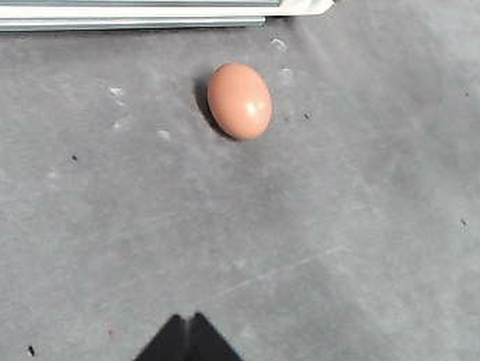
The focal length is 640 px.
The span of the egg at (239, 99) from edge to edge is 46 mm.
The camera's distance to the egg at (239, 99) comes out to 448 mm.
